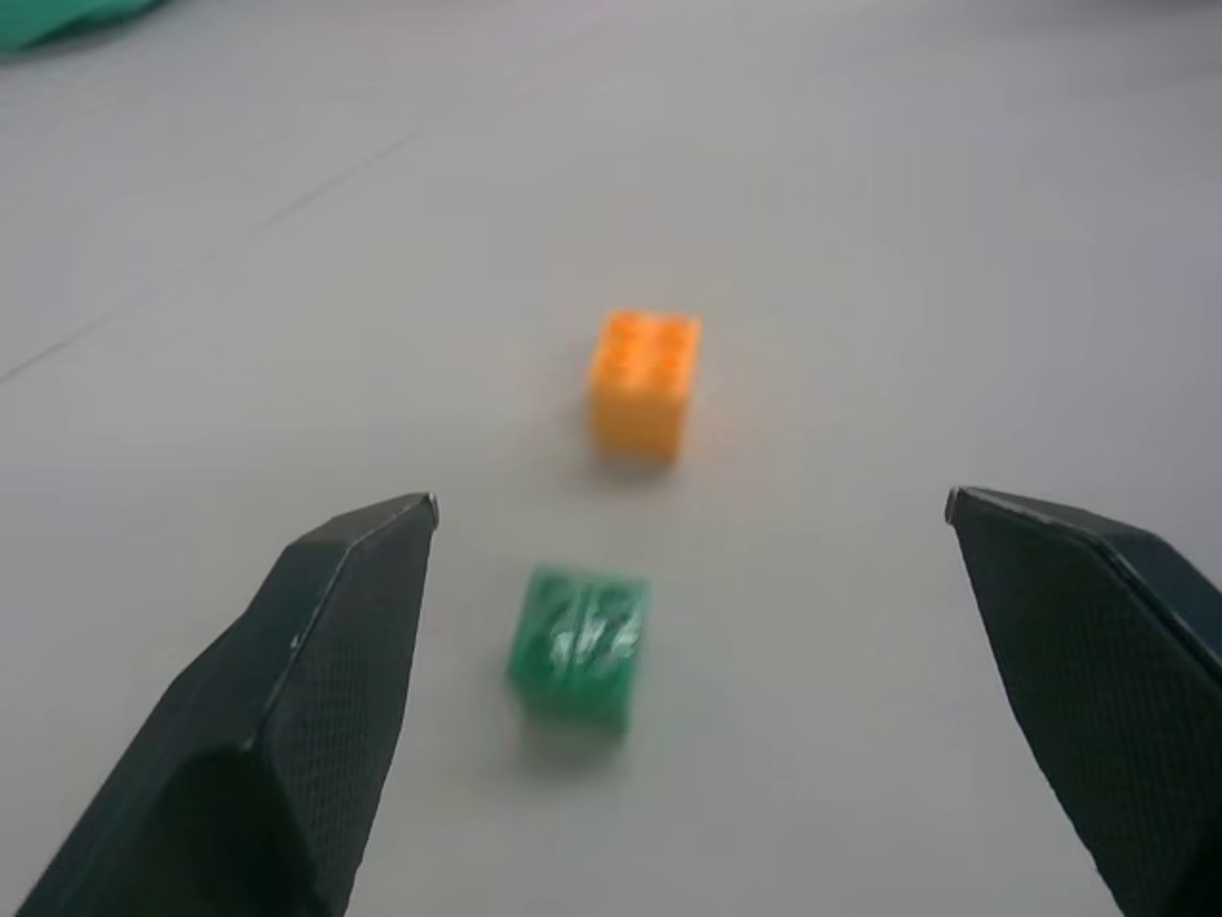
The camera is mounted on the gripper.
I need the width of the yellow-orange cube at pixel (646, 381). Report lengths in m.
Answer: Just about 0.032 meters.
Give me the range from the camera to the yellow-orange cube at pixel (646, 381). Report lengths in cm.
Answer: It's 22.8 centimeters away.
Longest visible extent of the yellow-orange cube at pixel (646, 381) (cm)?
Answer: Looks like 4.8 centimeters.
